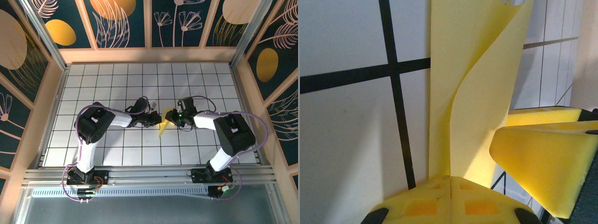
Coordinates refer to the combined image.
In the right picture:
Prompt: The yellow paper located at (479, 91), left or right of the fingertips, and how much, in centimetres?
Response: Just about 1.6cm to the right.

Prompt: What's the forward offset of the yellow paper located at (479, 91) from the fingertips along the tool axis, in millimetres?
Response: About 30mm along the axis.

